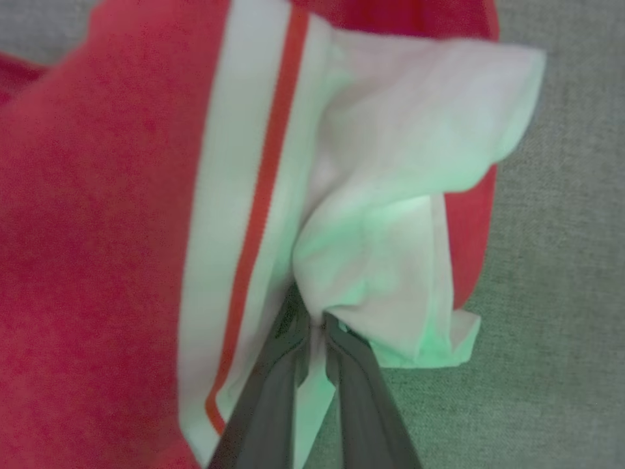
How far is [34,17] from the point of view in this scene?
0.352 feet

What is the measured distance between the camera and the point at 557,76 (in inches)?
4.51

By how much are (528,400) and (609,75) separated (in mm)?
128

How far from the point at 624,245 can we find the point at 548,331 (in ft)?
0.146

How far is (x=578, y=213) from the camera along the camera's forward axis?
4.57 inches

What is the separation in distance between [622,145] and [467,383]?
0.108m

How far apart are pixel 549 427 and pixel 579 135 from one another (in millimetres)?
113

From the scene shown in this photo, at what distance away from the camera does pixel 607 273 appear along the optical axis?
0.118 meters

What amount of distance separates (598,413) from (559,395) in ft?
0.068

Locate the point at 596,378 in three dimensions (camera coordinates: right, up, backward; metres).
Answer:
(0.112, -0.057, -0.121)

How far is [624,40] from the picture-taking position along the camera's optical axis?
116 mm

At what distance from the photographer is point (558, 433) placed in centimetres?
12.3

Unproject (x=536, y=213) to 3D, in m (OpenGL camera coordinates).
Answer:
(0.081, 0.007, -0.115)

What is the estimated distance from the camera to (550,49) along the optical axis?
0.114 meters

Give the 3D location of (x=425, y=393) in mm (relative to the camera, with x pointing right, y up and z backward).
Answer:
(43, -60, -120)

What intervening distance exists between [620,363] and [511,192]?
3.27 inches

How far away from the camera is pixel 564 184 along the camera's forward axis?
0.379ft

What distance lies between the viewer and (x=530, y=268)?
116 mm
